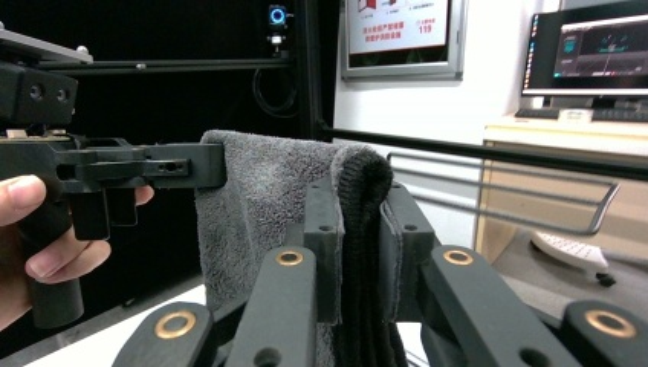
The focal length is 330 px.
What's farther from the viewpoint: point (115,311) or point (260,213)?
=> Point (115,311)
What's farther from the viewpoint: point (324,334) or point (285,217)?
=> Point (285,217)
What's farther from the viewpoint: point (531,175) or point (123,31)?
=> Point (531,175)
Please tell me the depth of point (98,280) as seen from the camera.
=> 132.5 centimeters
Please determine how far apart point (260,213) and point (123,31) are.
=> 125.5 centimeters
